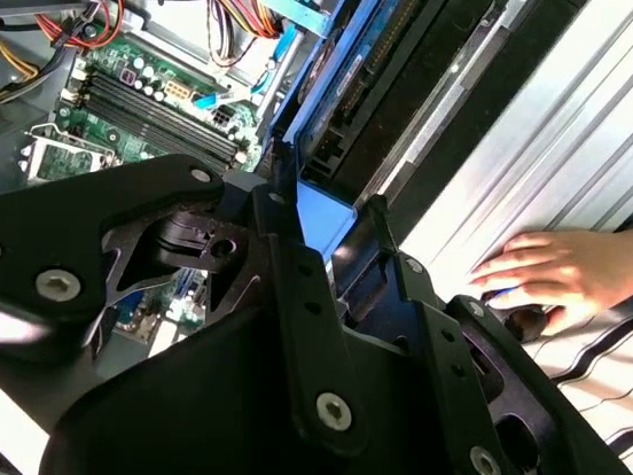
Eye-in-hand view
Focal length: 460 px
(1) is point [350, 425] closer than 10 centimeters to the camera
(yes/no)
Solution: Yes
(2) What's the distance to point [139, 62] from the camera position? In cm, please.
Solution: About 35.0 centimeters
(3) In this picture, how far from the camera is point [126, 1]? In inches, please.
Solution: About 13.5 inches
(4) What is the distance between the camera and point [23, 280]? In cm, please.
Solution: About 6.2 centimeters
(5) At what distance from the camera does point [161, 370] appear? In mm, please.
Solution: About 65 millimeters
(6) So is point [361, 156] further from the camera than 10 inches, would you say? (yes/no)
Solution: No
